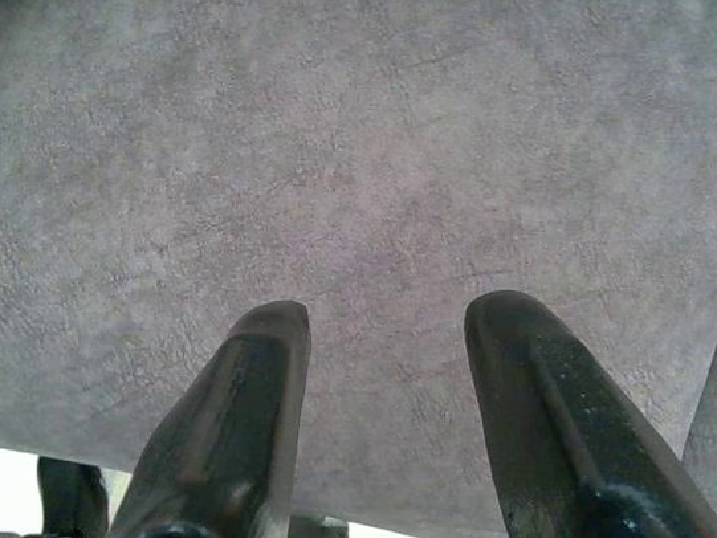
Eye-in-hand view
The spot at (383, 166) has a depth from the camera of 216 mm.
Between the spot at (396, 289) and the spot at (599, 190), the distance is 93 mm.
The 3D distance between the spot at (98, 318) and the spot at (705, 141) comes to 270 mm.
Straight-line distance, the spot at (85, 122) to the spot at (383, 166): 125 mm.
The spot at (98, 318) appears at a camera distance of 222 mm.
